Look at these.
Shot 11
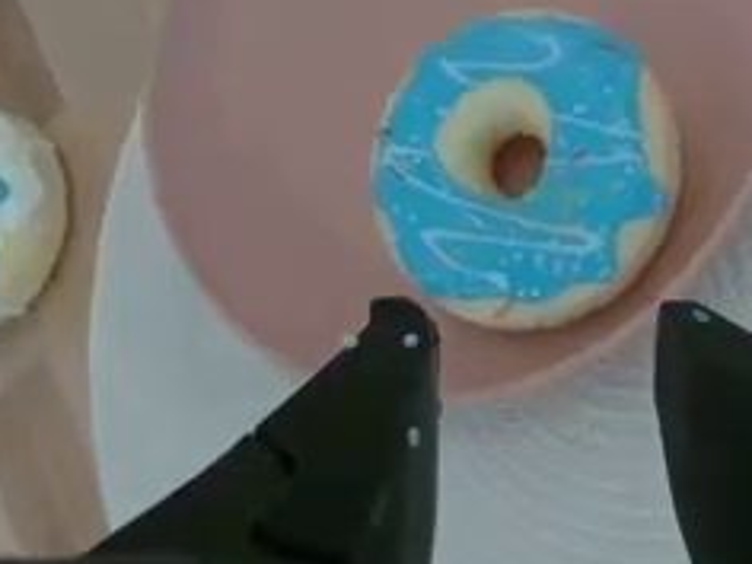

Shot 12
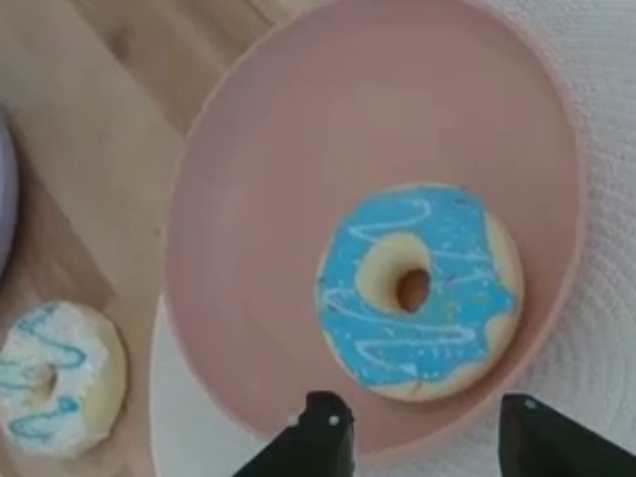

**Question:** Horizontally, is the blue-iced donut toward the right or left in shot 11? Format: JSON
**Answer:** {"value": "right"}

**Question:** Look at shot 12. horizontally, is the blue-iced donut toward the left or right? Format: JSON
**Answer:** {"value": "right"}

